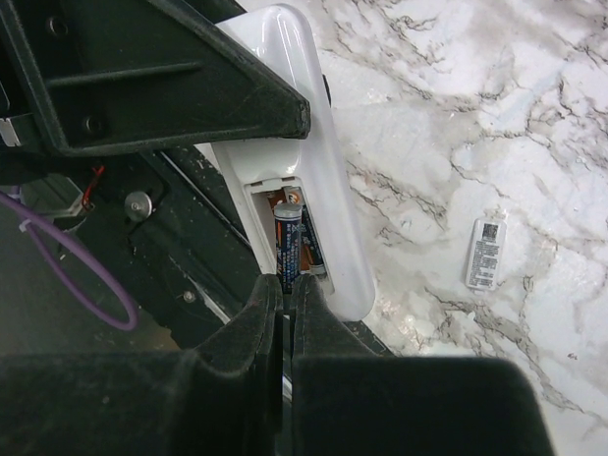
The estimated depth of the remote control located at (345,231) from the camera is 0.15 m.
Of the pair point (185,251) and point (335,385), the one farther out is point (185,251).
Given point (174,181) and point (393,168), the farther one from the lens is point (174,181).
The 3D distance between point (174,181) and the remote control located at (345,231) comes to 0.27 m.
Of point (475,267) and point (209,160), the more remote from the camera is point (209,160).
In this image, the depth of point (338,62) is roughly 0.33 m.
